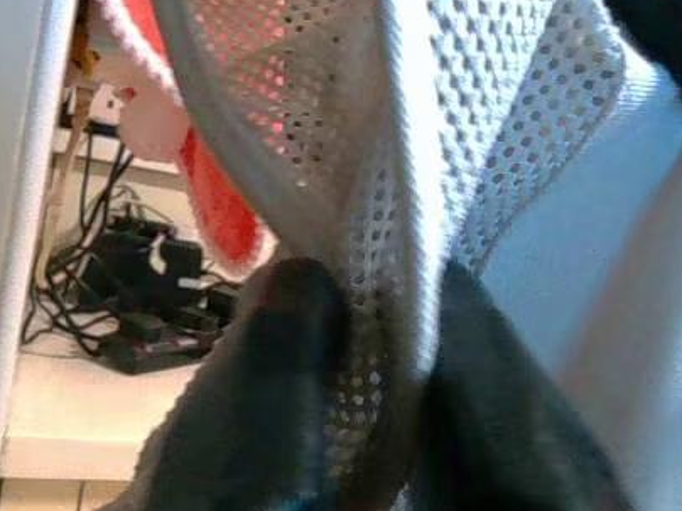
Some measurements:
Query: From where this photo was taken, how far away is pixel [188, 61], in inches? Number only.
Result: 4
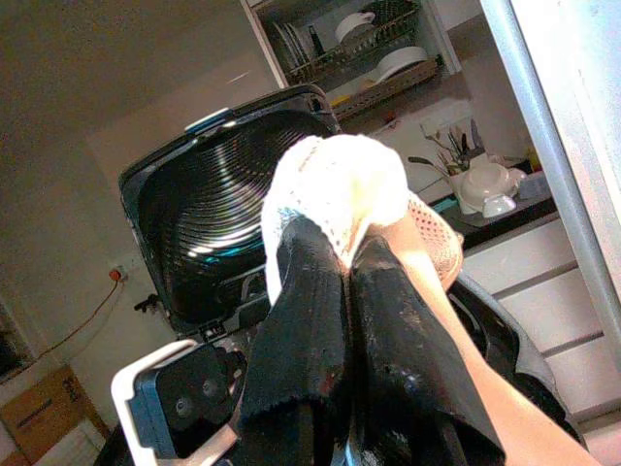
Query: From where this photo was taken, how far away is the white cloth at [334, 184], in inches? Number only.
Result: 4
